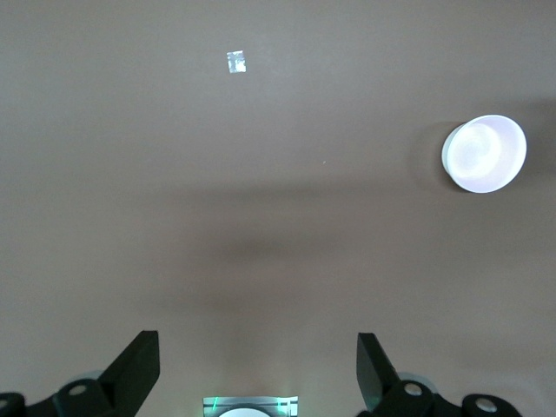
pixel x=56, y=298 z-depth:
62.5 cm.
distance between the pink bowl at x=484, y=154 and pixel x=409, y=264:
22.6 cm.
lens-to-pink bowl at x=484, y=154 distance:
55.8 cm.
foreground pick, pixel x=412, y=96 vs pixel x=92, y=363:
Pixel x=412, y=96.
